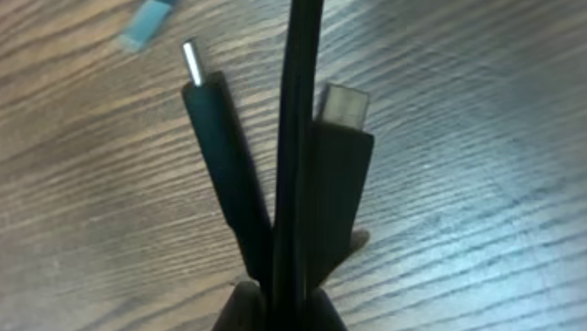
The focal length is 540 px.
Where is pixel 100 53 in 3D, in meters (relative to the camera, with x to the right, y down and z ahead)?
(-0.080, -0.046, 0.218)

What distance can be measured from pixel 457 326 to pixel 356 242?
5.9 cm

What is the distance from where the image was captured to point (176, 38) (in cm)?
20.7

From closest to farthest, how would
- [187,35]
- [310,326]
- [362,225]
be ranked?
1. [310,326]
2. [187,35]
3. [362,225]

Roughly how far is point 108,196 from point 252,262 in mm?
74

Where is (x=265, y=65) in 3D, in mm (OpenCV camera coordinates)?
(-11, -38, 203)

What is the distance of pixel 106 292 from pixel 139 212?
0.190 feet

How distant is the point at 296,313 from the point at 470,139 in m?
0.136

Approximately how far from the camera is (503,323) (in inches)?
9.17

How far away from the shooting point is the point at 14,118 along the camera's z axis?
245mm

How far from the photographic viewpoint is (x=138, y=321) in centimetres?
28.7

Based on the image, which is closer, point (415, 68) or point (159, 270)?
point (415, 68)

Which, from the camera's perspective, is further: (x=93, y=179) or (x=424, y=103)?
(x=93, y=179)

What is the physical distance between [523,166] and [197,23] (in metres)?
0.133

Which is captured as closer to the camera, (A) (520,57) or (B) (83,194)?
(A) (520,57)

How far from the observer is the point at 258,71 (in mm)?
205

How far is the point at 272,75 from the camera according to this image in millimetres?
204

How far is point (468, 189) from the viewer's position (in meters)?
0.208

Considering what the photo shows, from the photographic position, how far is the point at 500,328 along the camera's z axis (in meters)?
0.235

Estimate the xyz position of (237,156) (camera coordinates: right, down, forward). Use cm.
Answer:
(-2.3, -0.4, 22.5)

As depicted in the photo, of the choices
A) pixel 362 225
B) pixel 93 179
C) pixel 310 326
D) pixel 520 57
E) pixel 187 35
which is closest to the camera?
pixel 310 326

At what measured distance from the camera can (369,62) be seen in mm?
193

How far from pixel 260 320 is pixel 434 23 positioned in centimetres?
13.5
